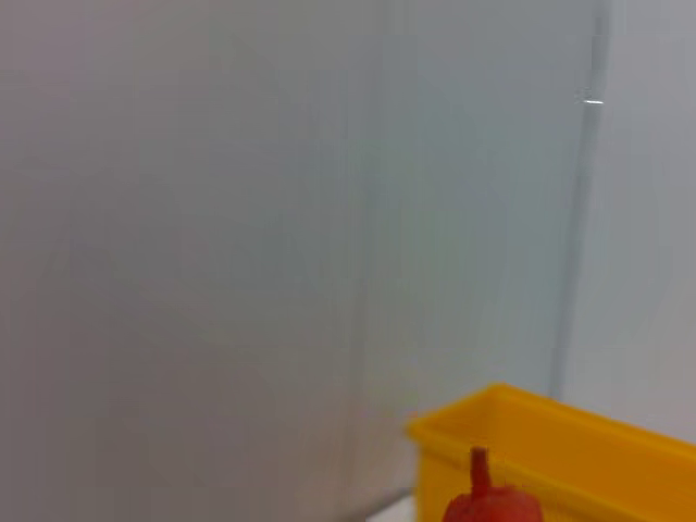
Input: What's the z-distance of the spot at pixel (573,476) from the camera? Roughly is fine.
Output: 50 centimetres
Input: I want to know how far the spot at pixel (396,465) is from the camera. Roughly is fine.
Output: 60 centimetres
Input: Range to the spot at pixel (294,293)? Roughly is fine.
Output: 46 centimetres
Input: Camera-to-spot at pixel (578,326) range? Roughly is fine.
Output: 80 centimetres
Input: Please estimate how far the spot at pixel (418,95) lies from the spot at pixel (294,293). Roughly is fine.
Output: 20 centimetres
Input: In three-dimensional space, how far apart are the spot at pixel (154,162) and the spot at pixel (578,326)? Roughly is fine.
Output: 60 centimetres
